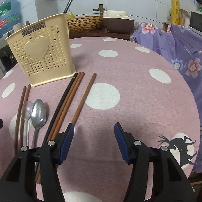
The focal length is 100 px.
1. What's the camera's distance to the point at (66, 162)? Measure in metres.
That's 0.107 m.
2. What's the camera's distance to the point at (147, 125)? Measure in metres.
That's 0.141 m.
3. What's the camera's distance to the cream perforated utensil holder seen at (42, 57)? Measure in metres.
That's 0.161 m.
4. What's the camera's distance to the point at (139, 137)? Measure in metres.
That's 0.129 m.
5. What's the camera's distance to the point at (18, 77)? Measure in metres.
That's 0.255 m.
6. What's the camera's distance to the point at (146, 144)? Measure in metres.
That's 0.122 m.
